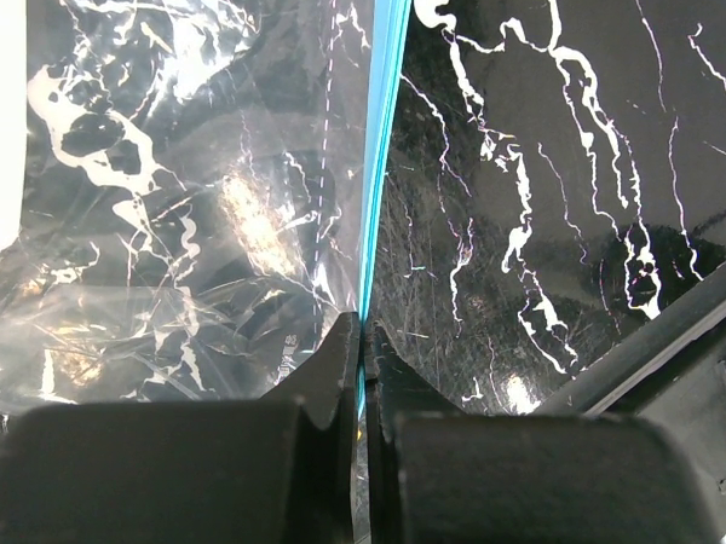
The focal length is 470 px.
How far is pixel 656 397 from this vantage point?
250mm

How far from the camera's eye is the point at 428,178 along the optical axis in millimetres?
184

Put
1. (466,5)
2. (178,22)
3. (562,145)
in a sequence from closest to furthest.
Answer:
(178,22)
(466,5)
(562,145)

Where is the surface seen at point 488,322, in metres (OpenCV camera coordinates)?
(0.054, 0.022, 0.203)

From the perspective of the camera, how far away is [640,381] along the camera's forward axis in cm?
25.3

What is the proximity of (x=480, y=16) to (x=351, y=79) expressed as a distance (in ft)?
0.201

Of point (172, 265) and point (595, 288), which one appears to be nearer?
point (172, 265)

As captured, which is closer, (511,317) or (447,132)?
(447,132)

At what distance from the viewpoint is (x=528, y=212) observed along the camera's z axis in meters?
0.203

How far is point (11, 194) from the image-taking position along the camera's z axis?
0.136 meters

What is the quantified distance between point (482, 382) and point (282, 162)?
126 mm

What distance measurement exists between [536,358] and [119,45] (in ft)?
0.663

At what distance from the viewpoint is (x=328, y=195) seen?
170 millimetres

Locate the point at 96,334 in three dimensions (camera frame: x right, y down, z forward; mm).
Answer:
(-84, 20, 149)

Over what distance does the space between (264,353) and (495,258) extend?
0.103 m

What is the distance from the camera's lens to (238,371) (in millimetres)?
167

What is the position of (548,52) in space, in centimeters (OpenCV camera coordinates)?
(7.8, -9.3, 19.6)

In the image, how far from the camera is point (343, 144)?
0.170 m

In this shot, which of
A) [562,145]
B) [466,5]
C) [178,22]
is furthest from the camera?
[562,145]

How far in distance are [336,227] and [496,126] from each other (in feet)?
0.262

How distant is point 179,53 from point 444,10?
0.323 feet

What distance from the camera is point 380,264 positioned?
18.1 cm

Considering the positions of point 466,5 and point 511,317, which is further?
point 511,317
